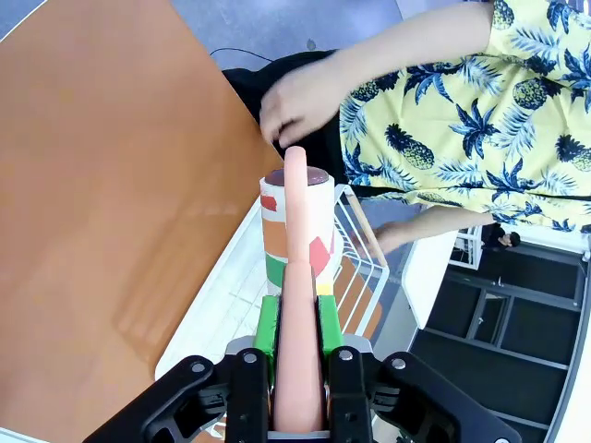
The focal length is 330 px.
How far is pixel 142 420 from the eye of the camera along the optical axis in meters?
0.069

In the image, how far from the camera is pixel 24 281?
284mm

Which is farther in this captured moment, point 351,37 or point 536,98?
point 351,37

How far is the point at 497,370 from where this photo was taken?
149.66 inches

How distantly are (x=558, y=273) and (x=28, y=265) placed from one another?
556.1 cm

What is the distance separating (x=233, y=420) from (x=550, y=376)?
16.922 ft

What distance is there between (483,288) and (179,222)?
5.164 m

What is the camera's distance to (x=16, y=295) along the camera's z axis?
0.276 m

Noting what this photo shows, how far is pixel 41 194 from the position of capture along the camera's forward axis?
0.289 m

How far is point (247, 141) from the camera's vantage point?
1.684 feet

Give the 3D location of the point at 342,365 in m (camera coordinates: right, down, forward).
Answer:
(0.015, 0.044, 0.098)

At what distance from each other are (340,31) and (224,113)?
1.989 metres

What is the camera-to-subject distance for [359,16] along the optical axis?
2169 mm

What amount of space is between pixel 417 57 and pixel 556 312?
5.035 metres

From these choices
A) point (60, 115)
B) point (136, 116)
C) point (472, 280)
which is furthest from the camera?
point (472, 280)

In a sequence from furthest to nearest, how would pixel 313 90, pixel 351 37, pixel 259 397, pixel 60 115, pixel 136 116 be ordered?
pixel 351 37, pixel 313 90, pixel 136 116, pixel 60 115, pixel 259 397

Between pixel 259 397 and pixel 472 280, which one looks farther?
pixel 472 280

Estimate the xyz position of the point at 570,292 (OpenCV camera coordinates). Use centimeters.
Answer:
(400.1, 95.5, 362.3)

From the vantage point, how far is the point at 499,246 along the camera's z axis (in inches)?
166.47

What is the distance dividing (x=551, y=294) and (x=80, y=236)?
5.373 meters

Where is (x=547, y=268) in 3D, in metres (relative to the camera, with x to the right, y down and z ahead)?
(3.787, 0.626, 4.002)

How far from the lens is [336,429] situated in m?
0.073

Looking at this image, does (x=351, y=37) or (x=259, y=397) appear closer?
(x=259, y=397)
